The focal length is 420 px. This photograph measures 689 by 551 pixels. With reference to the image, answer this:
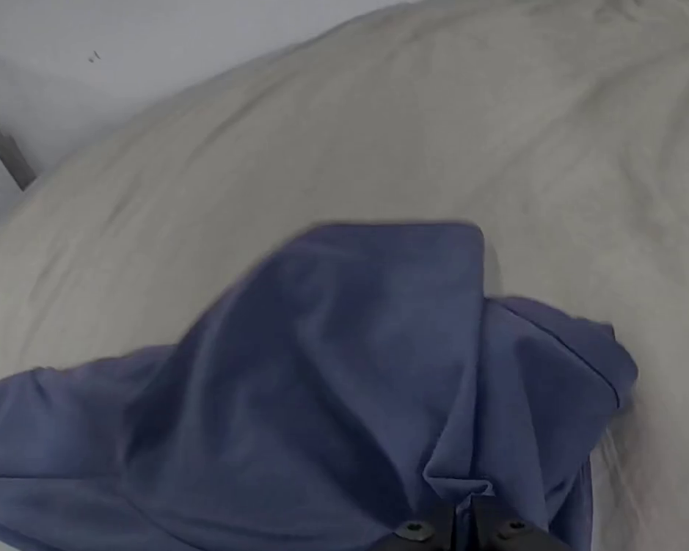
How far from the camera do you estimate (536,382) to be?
13.7cm

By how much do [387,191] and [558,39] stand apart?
0.321m

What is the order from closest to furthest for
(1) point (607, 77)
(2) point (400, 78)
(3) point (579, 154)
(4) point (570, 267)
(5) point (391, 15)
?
(4) point (570, 267), (3) point (579, 154), (1) point (607, 77), (2) point (400, 78), (5) point (391, 15)

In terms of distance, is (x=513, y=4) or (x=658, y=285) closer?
(x=658, y=285)

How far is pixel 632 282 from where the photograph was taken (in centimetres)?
16.6

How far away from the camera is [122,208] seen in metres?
0.519

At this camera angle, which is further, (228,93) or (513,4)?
(228,93)

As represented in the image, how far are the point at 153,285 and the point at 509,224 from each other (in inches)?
11.52

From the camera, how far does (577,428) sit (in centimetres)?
12.4

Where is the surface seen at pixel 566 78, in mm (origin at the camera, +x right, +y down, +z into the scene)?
(190, -189, 320)

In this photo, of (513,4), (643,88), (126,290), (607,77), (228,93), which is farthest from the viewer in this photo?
(228,93)

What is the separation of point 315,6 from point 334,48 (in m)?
0.420

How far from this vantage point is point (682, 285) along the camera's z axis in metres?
0.152

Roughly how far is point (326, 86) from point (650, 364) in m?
0.504

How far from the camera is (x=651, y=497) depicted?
10.5 cm

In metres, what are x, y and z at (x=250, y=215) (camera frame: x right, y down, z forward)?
(-0.082, -0.051, 0.356)

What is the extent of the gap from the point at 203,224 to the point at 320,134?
0.466 ft

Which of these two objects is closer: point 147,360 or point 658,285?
point 658,285

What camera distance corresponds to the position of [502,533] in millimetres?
70

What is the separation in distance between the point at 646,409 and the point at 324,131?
0.376m

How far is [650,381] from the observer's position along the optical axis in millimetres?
133

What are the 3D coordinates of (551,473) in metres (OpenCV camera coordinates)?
(0.068, 0.068, 0.118)

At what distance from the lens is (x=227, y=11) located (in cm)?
102.6
